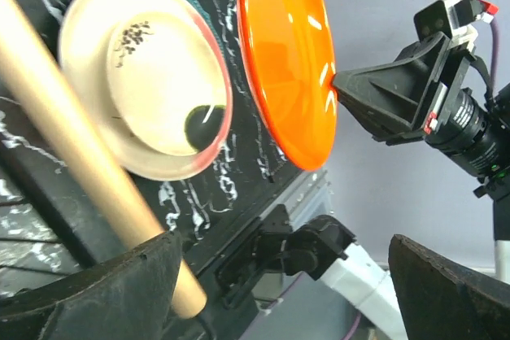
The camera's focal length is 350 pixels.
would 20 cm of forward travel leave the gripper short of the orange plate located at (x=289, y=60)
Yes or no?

No

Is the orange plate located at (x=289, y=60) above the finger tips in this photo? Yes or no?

Yes

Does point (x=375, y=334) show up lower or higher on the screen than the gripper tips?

Lower

